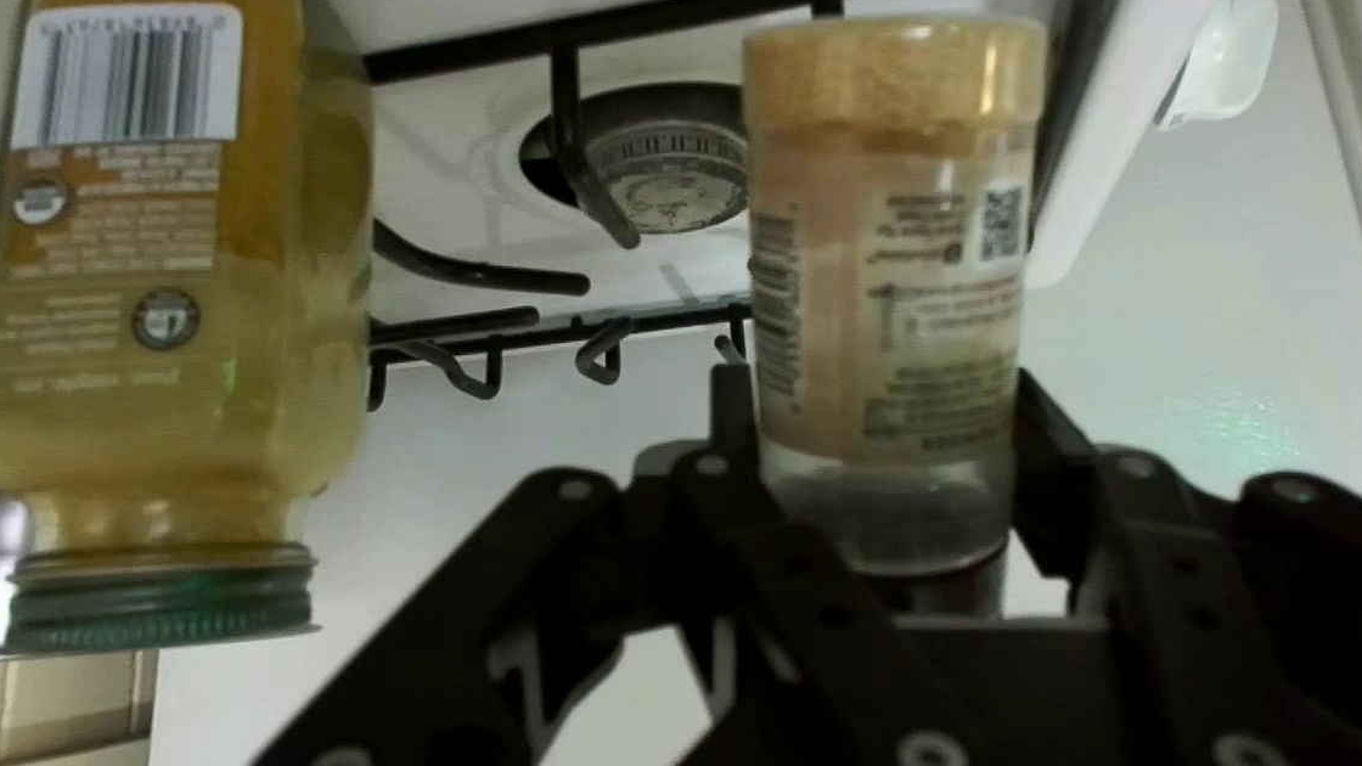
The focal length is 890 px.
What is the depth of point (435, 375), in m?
0.493
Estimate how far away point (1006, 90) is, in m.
0.118
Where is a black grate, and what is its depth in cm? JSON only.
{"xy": [697, 7], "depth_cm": 17.8}
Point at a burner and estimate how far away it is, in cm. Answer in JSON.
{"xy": [673, 176], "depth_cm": 28.0}
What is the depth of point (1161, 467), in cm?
12.6
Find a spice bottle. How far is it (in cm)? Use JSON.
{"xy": [891, 292], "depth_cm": 12.2}
